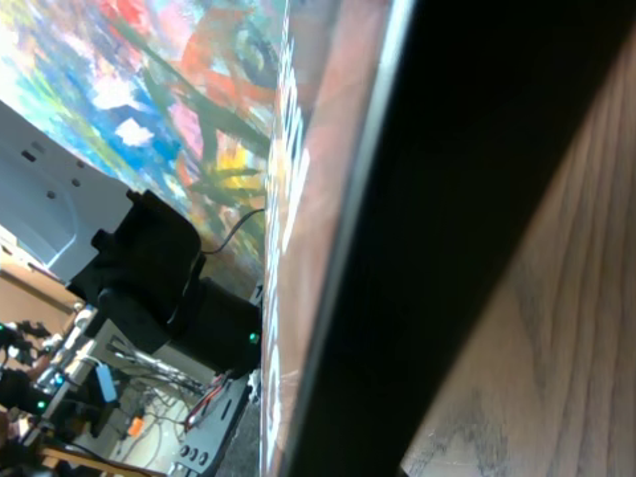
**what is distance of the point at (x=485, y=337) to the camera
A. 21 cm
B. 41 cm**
A.

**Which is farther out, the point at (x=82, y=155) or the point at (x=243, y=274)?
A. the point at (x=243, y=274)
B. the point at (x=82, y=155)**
A.

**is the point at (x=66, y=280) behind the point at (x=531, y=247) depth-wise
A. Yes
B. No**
A.

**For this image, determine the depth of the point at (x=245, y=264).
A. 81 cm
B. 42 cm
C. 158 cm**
C.

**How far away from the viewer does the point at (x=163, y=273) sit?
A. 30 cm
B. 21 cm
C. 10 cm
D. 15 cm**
A.

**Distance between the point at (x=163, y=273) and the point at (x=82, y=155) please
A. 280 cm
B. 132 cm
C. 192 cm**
B.

